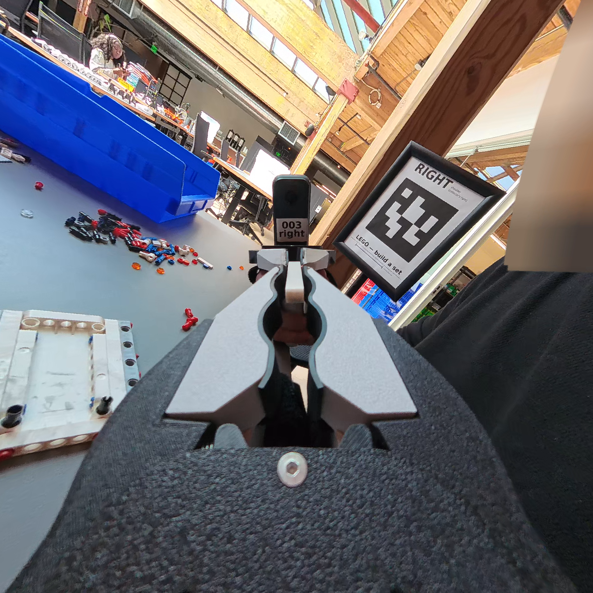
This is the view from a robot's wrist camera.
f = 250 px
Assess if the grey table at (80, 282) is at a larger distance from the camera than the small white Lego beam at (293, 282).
Yes
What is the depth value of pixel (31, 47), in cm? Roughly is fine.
I'd say 205 cm.
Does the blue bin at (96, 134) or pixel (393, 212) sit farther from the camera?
Pixel (393, 212) is further.
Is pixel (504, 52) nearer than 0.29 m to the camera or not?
No
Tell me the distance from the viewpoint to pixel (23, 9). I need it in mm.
Roughly 3138 mm from the viewpoint.
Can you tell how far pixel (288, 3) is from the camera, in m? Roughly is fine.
Pixel (288, 3) sits about 3.83 m away.
